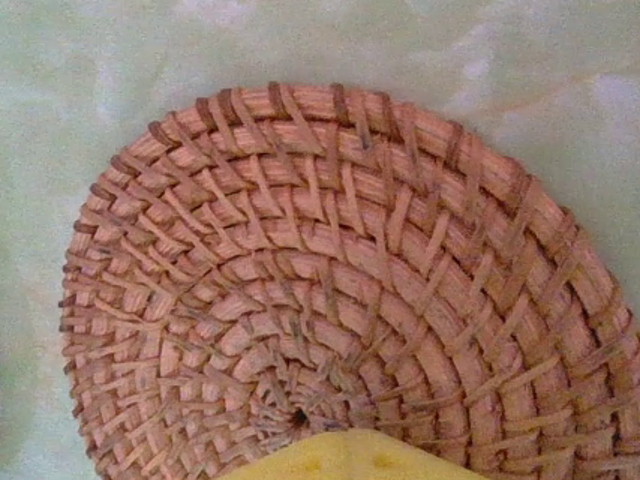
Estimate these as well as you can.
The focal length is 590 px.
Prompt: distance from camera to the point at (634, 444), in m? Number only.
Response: 0.079

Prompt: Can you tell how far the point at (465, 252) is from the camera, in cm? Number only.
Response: 8.2

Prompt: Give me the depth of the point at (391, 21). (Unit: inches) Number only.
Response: 3.2

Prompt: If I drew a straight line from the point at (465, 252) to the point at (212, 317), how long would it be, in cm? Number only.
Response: 4.5

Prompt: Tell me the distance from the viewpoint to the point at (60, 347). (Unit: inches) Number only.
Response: 5.0

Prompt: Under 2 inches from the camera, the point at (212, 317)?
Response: Nope.

